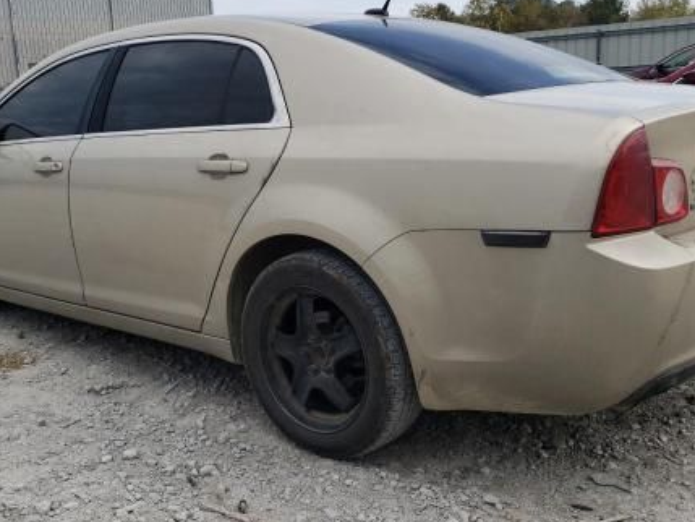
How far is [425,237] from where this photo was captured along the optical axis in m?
2.48

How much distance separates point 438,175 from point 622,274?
585 millimetres

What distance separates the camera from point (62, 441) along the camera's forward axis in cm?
310

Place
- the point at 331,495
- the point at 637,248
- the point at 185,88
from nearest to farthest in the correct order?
the point at 637,248 → the point at 331,495 → the point at 185,88

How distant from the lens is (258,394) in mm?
3045

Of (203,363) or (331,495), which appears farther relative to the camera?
(203,363)

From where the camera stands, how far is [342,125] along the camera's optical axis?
2748 millimetres

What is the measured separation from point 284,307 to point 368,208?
0.53 meters

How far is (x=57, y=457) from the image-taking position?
2.97 meters

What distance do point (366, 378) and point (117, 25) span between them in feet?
152

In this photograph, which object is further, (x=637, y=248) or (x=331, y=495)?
(x=331, y=495)

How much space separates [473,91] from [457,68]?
0.72 feet

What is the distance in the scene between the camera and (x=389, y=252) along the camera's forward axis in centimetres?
254

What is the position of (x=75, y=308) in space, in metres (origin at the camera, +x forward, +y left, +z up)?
(3.79, 1.25, -0.22)

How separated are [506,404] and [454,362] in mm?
202

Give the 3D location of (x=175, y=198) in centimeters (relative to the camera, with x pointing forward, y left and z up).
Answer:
(315, 65, 24)

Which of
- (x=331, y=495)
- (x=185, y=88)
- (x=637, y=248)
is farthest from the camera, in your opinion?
(x=185, y=88)

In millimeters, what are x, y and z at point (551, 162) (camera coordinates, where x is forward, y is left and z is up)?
(2287, -549, 264)

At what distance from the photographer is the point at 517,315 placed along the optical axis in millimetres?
2379

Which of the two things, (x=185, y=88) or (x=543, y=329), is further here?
(x=185, y=88)

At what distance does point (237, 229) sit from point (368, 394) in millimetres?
753

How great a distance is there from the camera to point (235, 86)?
10.2ft

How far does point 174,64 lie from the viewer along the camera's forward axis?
3.37 metres
